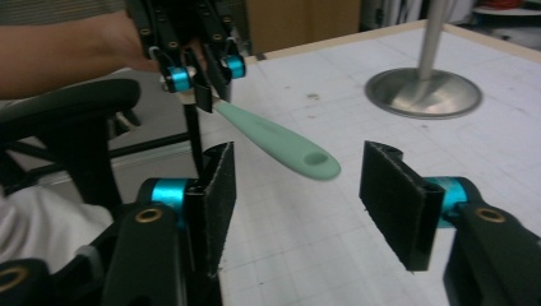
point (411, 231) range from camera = 76 mm
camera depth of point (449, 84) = 371 mm
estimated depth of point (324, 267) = 208 mm
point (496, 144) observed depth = 289 mm
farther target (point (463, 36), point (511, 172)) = point (463, 36)
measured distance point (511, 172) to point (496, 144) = 44 mm
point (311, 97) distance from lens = 412 mm
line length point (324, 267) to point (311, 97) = 265 mm
